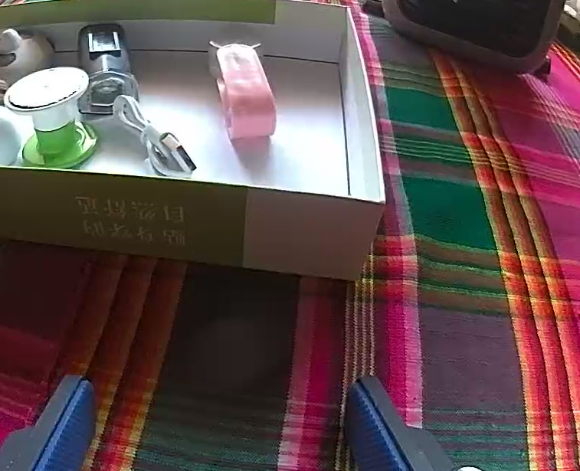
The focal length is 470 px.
### Next, the distance between the spot at (x=132, y=107) and the spot at (x=362, y=423). Answer in inches. No need to be exact.
6 inches.

### Between the spot at (x=503, y=288) and the spot at (x=474, y=432), what's closest to the camera?
The spot at (x=474, y=432).

### I need to know which is nearer the camera, the spot at (x=362, y=423) or the spot at (x=63, y=93).
The spot at (x=362, y=423).

### Are the camera and the spot at (x=227, y=423) separated by more than 2.4 inches? Write 1 for yes and 0 for no.
1

### Work out which of the spot at (x=132, y=107) and the spot at (x=483, y=388) is closer to the camera.
The spot at (x=483, y=388).

### If you measured straight from the spot at (x=227, y=423) to the spot at (x=474, y=432) with a ruler, what would you get? Answer in inches. No need to be exact.
3 inches.

